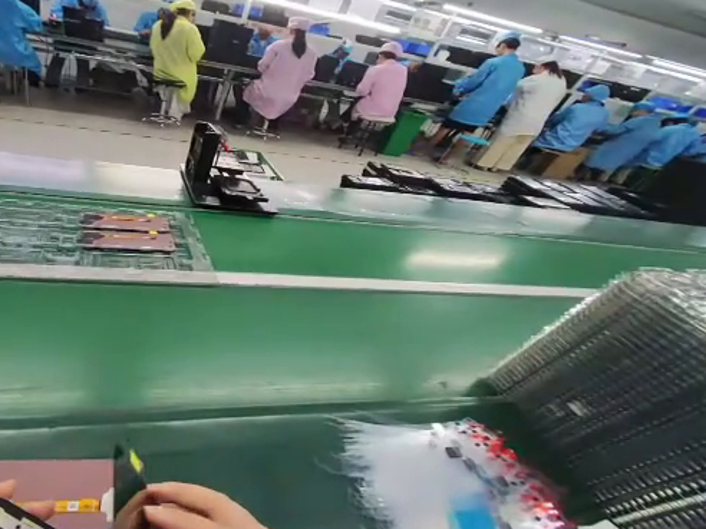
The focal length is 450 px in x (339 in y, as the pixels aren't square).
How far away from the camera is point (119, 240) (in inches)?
28.35

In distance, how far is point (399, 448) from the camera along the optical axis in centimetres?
52.2

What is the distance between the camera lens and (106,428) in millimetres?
402

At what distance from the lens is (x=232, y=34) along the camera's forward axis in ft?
13.135

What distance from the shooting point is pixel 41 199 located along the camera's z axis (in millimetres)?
760

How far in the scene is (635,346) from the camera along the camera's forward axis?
1.937 feet

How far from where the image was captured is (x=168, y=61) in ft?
11.021

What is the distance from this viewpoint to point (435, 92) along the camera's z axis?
5.558 meters

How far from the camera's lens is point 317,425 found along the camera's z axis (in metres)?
0.515
